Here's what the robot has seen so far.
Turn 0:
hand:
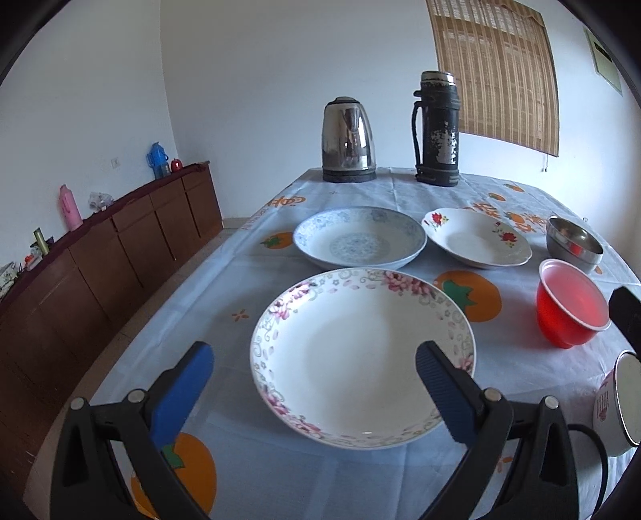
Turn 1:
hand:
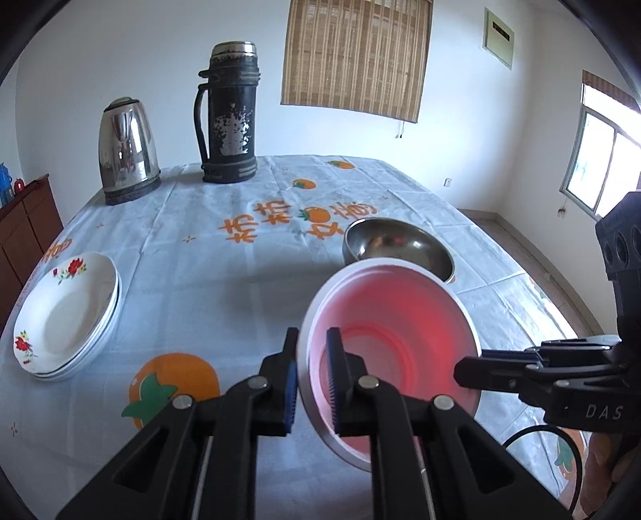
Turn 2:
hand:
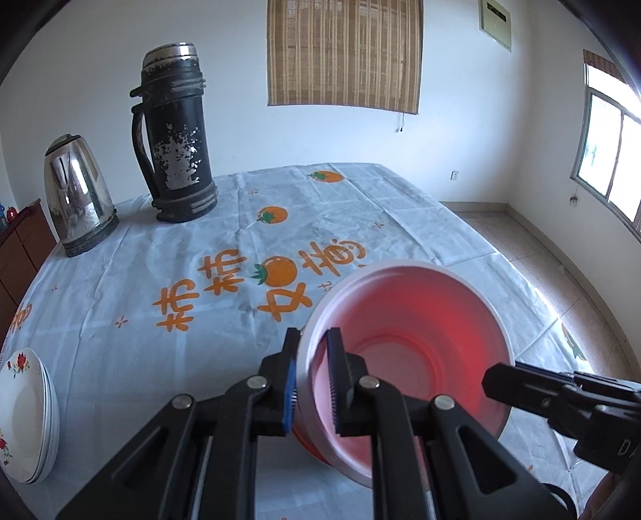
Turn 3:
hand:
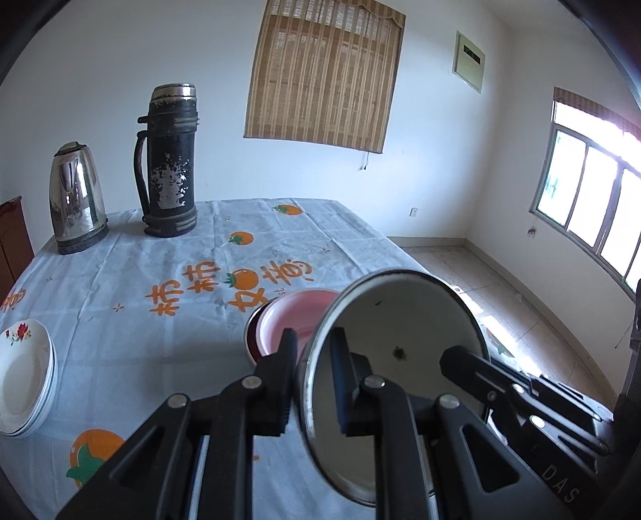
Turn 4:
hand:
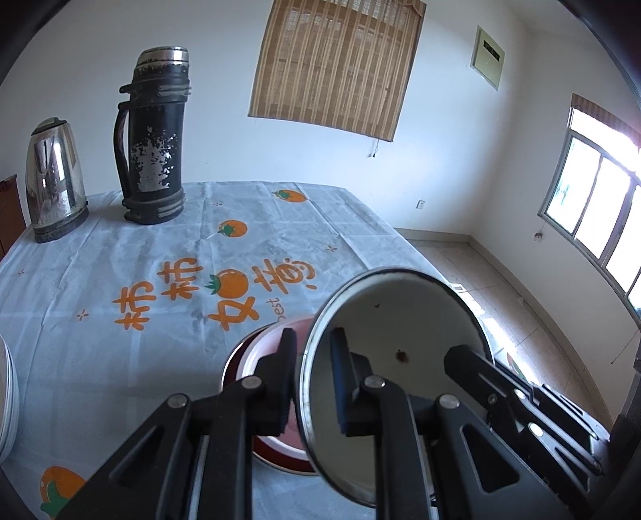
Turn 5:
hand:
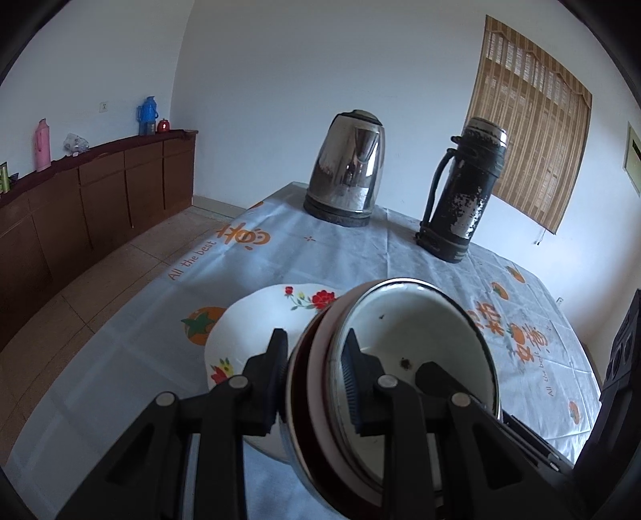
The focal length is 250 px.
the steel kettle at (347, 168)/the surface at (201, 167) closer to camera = the steel kettle at (347, 168)
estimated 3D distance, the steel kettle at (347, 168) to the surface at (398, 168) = 134.5 centimetres
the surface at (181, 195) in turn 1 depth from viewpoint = 44.6 centimetres
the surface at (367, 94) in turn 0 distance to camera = 145.2 centimetres
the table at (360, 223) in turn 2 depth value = 39.8 centimetres
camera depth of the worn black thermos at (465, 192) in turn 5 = 41.4 centimetres
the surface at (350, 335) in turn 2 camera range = 14.3 centimetres
